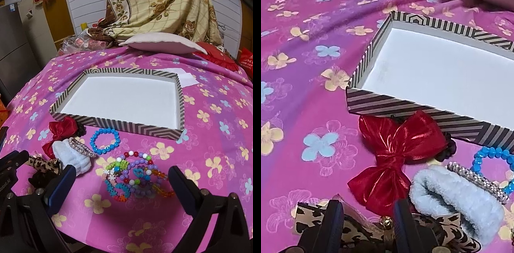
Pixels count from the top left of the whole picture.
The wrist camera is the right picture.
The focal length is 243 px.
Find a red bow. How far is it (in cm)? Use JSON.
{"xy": [397, 148], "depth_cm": 22.2}
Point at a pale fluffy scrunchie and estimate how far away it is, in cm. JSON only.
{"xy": [456, 206], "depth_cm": 16.2}
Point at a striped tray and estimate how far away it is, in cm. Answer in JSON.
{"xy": [468, 119], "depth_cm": 22.4}
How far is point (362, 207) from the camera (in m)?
0.21
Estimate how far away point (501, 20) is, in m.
0.47
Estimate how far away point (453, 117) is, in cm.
22.9
